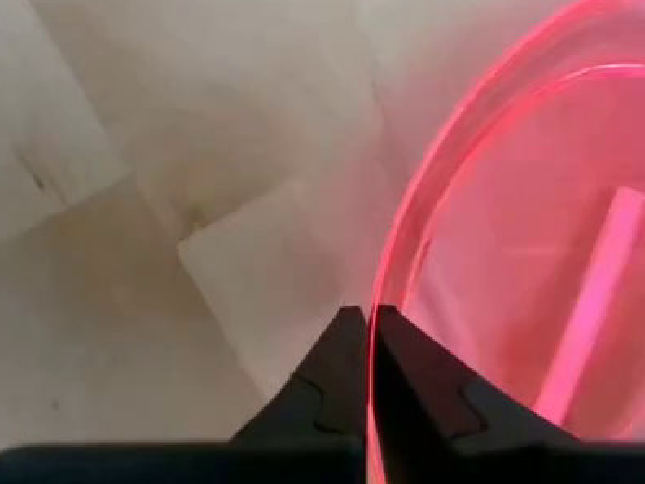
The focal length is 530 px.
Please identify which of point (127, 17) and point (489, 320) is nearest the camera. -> point (127, 17)
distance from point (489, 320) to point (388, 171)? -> 5.3 centimetres
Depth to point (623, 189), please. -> 14.2 centimetres
